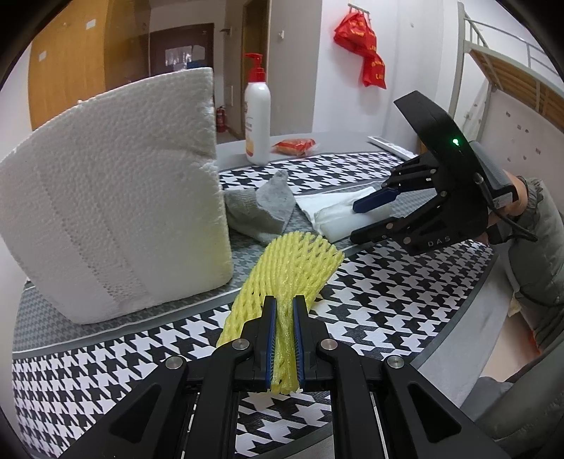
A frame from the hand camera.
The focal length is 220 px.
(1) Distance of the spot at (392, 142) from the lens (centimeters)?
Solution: 170.2 cm.
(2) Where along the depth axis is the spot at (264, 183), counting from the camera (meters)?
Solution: 0.312 m.
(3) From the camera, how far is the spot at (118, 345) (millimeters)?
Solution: 127 mm.
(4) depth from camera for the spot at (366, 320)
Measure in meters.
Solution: 0.160 m.
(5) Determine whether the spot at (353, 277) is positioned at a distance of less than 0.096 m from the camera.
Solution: No.
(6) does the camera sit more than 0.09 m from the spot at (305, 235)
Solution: Yes.
